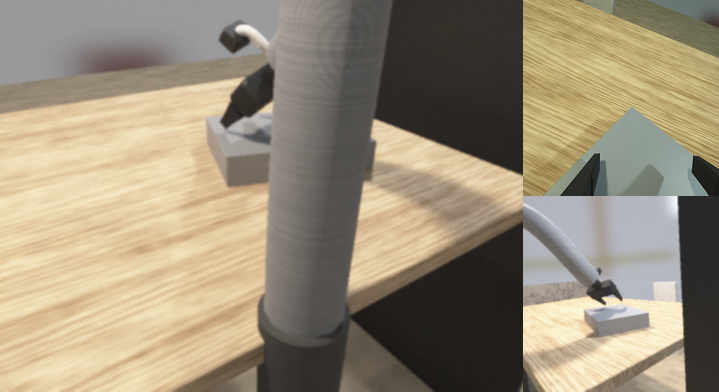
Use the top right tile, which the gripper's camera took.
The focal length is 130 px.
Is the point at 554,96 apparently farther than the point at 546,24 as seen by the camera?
No

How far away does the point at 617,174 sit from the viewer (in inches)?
5.19

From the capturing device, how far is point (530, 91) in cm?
22.6

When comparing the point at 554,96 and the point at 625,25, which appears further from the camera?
the point at 625,25

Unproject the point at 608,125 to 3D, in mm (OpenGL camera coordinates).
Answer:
(-20, -45, -219)

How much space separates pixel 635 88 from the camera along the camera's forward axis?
0.936 feet

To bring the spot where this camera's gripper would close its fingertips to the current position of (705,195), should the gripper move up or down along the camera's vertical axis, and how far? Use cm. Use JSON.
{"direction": "down", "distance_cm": 4.0}

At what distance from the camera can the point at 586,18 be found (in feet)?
1.411

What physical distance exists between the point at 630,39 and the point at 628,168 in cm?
37.0

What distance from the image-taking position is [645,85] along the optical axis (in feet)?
0.971

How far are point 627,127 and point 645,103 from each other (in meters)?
0.109

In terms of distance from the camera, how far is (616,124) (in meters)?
0.164

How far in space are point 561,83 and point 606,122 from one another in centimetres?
11.5

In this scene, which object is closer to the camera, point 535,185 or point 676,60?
point 535,185

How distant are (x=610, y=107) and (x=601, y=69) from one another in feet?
0.328

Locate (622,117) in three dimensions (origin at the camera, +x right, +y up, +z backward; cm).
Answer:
(0.2, -2.6, -17.2)

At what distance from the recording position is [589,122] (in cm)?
21.5

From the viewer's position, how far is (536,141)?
182 mm

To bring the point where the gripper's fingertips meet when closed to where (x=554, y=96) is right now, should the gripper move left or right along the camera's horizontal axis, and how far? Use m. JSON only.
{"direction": "left", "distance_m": 0.138}

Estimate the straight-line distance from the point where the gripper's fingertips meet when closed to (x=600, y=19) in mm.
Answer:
469

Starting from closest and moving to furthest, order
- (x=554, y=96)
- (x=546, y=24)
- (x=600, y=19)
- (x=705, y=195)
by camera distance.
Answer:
1. (x=705, y=195)
2. (x=554, y=96)
3. (x=546, y=24)
4. (x=600, y=19)

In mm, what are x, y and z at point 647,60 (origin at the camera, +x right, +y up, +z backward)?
(70, 99, -357)

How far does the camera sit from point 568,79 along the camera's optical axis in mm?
261

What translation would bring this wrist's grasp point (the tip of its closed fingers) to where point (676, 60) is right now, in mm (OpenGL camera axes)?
(141, 172, -269)

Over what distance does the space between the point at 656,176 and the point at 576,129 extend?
0.128m

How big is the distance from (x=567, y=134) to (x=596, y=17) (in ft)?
1.345

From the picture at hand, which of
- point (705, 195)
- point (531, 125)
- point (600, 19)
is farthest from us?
point (600, 19)
